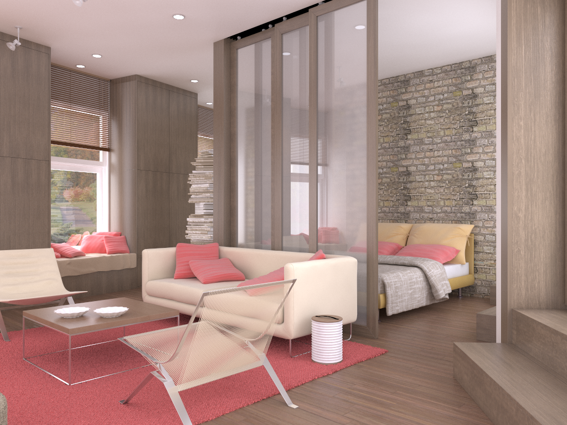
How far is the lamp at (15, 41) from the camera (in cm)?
550.9
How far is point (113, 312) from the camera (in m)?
3.588
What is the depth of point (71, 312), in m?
3.579
